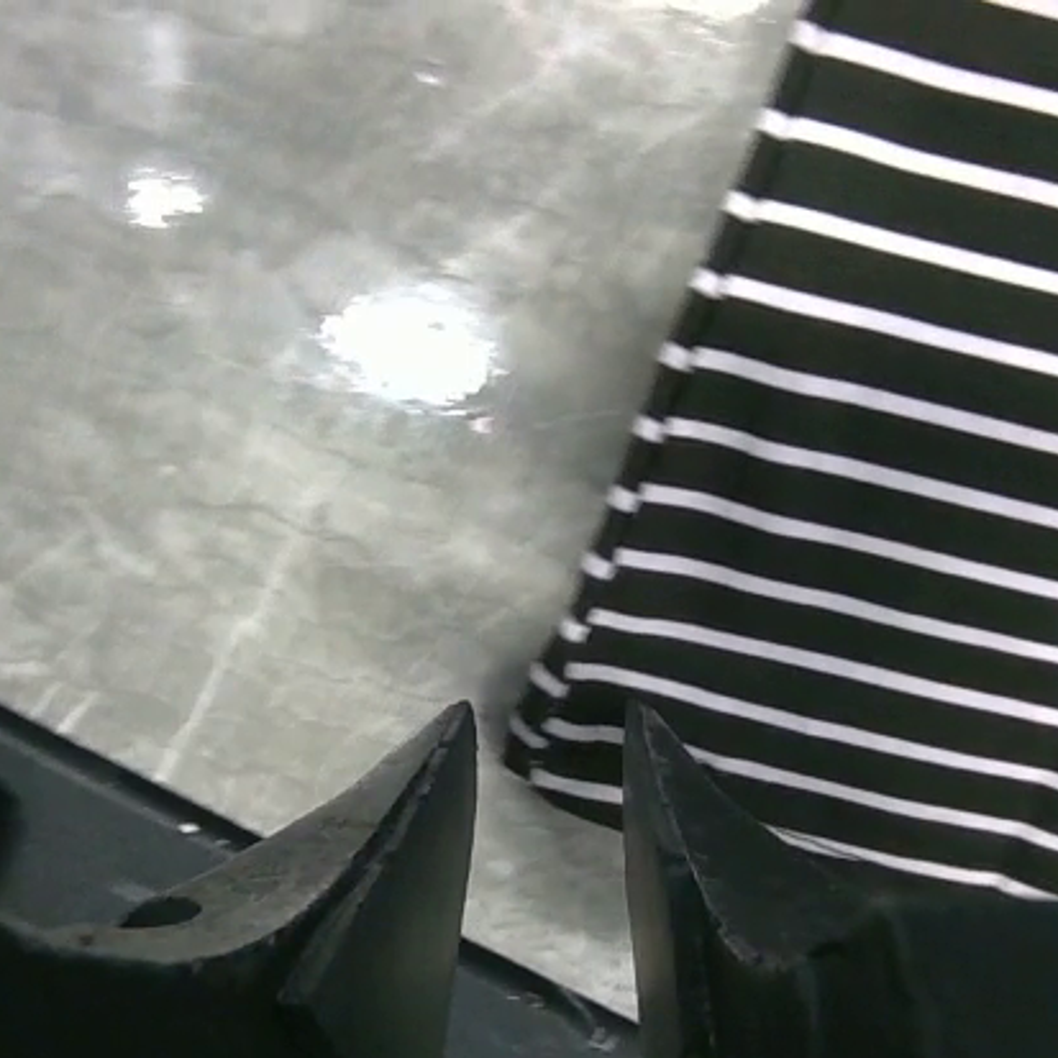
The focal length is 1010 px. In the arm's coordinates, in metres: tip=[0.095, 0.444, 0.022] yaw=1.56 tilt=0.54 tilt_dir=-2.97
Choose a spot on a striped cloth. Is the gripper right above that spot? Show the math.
Striped cloth: at (984, 557)
Going straight down, the gripper lands at: (552, 715)
Gap right in the picture ≈ 0.061 m
Gap up in the picture ≈ 0.027 m
Picture right, in the arm's axes = (cos(yaw), sin(yaw)) = (cos(1.56), sin(1.56)) = (0.011, 1.000)
Picture up, in the arm's axes = (-sin(yaw), cos(yaw)) = (-1.000, 0.011)
Move = gap right * picture right + gap up * picture up = 0.061 * (0.011, 1.000) + 0.027 * (-1.000, 0.011) = (-0.026, 0.061) m
New position = tip + move = (0.095, 0.444) + (-0.026, 0.061) = (0.069, 0.505) m
Distance to move = sqrt((-0.026)^2 + 0.061^2) = 0.066 m
Lined up (within 0.02 m)? 0.066 >= 0.02, so no
